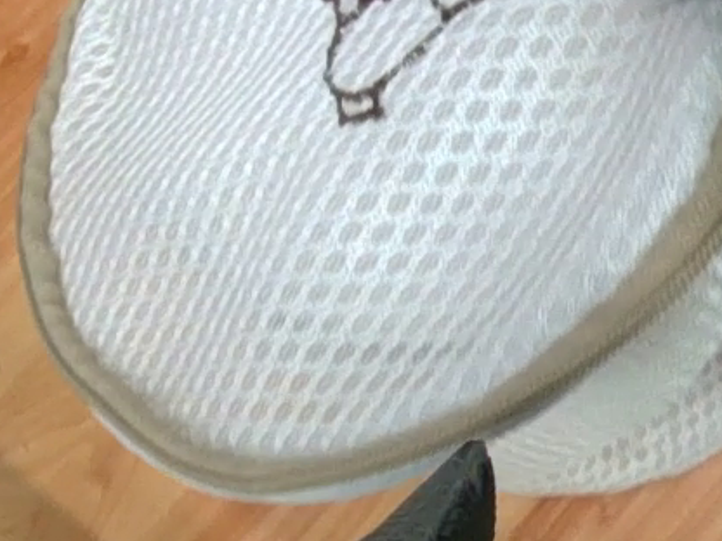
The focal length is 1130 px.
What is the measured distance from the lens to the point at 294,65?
19.5 centimetres

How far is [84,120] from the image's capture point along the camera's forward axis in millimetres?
229

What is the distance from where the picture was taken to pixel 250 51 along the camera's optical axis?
0.666 ft

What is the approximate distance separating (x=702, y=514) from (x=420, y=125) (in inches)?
5.84

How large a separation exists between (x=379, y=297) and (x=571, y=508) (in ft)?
0.418

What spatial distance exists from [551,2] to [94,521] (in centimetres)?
20.3

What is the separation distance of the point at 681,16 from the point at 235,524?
0.193 meters

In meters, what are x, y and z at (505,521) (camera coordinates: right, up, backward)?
(0.037, -0.064, -0.283)

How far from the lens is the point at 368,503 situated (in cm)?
29.4

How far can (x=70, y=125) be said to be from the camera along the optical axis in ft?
0.758

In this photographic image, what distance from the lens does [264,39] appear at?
7.94 inches

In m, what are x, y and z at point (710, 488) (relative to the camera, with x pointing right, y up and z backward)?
(0.088, -0.055, -0.272)

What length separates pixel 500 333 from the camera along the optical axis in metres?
0.169

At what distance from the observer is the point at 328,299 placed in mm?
181

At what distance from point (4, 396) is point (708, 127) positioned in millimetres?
226

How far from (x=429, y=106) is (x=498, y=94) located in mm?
12

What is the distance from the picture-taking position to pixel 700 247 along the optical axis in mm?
162

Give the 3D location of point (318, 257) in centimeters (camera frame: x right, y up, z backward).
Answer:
(-0.6, 0.2, -18.2)
